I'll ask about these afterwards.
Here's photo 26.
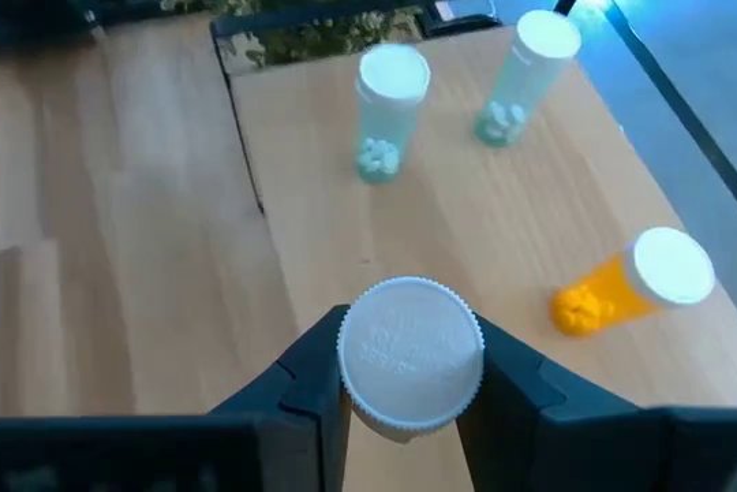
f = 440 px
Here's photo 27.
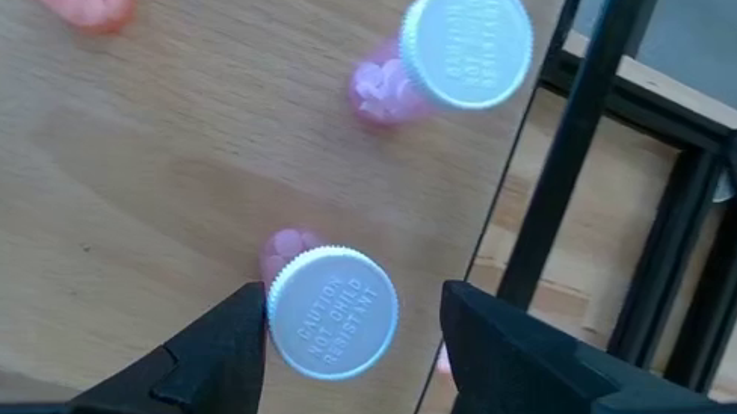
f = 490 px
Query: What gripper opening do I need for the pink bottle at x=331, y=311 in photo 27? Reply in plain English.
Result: 26 mm
